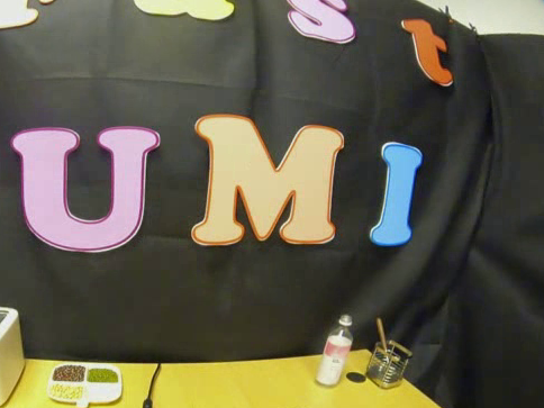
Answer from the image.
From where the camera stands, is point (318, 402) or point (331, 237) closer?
point (318, 402)
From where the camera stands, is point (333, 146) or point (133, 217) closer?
point (133, 217)
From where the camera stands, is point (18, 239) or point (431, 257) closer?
point (18, 239)
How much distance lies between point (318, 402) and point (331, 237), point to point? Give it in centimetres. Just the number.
43.9
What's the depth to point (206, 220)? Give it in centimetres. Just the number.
76.4
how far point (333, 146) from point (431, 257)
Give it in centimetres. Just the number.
49.1
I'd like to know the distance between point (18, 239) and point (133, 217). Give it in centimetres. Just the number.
25.6
